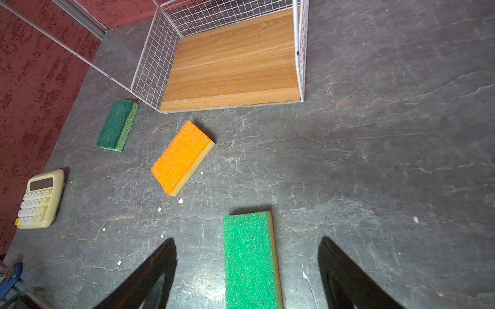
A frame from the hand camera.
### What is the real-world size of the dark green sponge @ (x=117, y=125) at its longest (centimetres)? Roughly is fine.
Around 12 centimetres long.

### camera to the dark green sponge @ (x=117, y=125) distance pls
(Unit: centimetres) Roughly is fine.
40 centimetres or so.

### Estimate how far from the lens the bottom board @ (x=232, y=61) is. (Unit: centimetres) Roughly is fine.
34 centimetres, roughly.

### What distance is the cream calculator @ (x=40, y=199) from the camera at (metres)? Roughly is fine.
The camera is 0.42 metres from the cream calculator @ (x=40, y=199).

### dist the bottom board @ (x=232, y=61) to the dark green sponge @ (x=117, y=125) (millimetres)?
About 300 millimetres.

